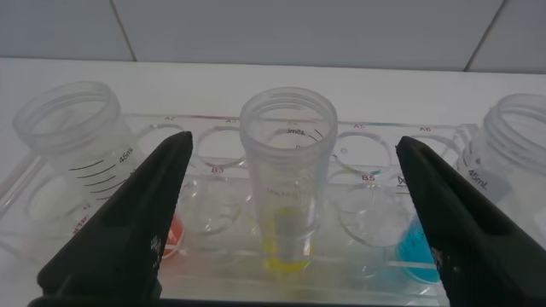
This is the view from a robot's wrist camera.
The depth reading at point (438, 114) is 27.1 centimeters.
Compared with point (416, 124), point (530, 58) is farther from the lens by 4.2 centimeters.
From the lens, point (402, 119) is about 26.7 centimeters away.
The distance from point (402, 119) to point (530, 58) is 18.0 centimeters.
